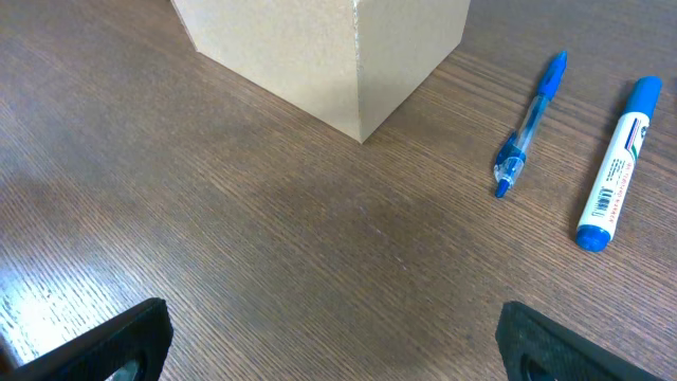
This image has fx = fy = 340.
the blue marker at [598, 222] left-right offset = Right by 137 mm
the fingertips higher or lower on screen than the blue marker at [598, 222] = Lower
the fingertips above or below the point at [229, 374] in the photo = Above
